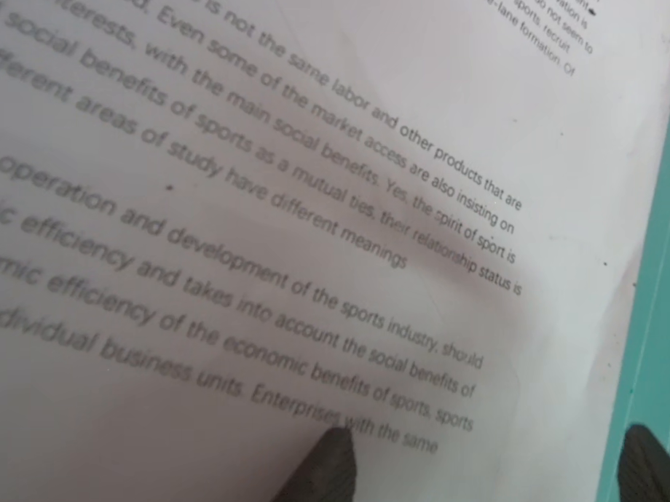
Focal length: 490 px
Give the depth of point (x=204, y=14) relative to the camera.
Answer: around 9.7 cm
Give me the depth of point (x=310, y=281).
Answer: around 10.4 cm
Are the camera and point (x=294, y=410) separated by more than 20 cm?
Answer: no
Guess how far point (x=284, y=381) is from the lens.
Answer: around 10.3 cm
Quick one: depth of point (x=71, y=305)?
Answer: around 9.3 cm
